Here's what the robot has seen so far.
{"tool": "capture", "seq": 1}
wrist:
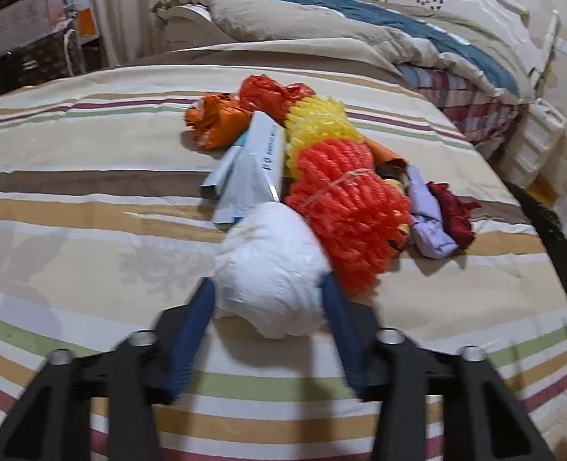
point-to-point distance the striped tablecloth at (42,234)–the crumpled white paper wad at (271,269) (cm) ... 16.2
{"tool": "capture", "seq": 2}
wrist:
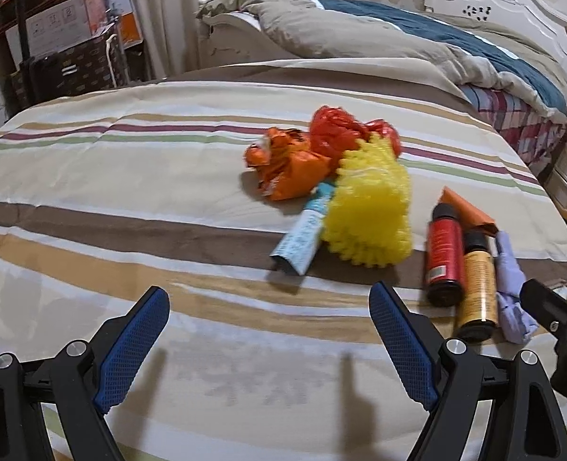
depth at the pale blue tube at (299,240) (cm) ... 15.5
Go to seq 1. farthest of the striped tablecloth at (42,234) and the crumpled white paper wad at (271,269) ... striped tablecloth
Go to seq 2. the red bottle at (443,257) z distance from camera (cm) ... 14.7
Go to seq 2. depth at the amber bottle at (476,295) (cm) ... 13.0
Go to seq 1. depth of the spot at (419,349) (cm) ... 7.4
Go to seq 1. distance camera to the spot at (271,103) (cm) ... 23.0
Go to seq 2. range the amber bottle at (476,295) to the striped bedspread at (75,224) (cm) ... 26.3
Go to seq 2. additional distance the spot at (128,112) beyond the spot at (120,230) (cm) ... 11.0
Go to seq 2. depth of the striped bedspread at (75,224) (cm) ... 17.2
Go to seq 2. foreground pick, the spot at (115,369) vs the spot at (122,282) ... spot at (115,369)
